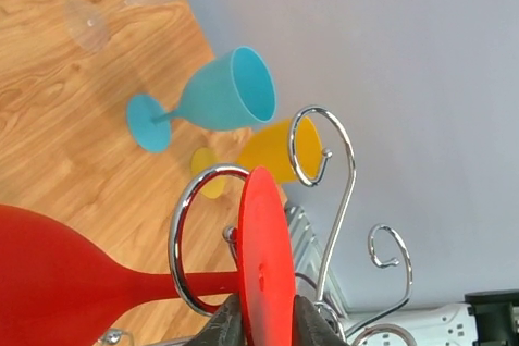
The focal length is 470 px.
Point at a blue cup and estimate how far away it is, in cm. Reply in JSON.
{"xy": [230, 93], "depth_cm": 49.2}
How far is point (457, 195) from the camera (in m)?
0.791
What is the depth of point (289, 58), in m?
0.742
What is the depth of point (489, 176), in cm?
75.1
